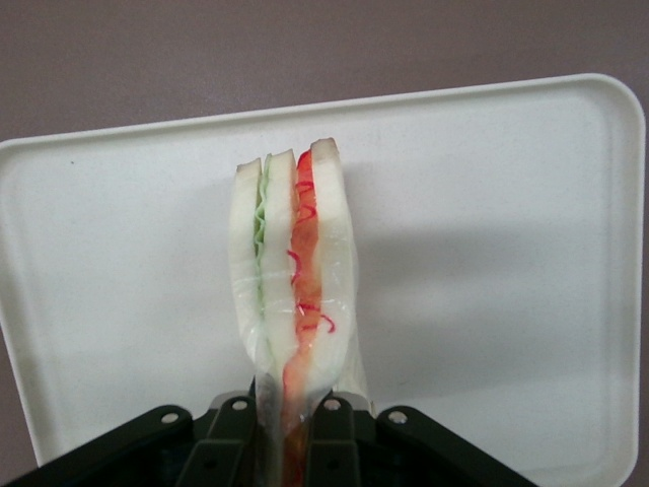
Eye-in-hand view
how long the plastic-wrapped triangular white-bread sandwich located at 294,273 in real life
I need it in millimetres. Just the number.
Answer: 92
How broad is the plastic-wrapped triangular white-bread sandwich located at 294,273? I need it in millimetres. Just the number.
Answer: 41
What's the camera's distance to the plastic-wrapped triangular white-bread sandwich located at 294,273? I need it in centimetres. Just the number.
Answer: 13.1
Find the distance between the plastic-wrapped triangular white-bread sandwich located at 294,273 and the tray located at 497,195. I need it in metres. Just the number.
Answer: 0.156
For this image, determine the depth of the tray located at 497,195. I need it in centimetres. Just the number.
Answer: 23.2
